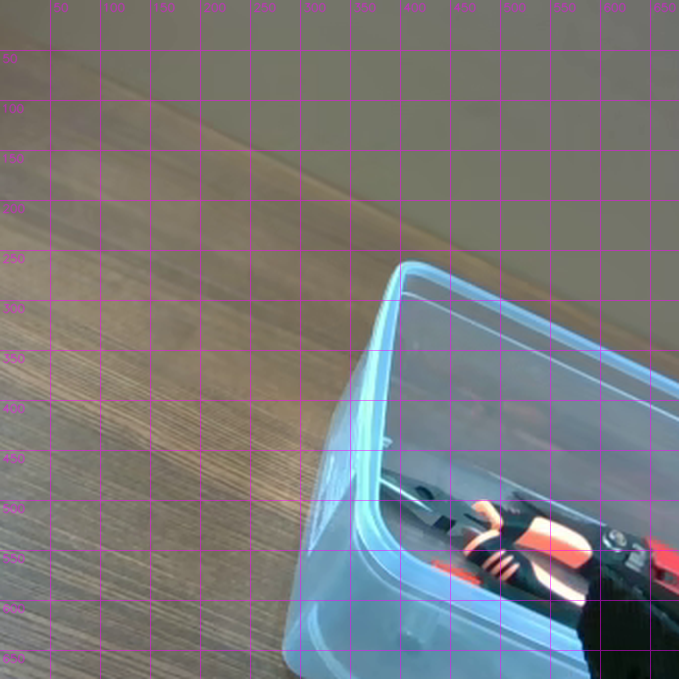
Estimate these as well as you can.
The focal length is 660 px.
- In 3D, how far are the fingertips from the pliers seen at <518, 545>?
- Estimated at 0.284 meters.
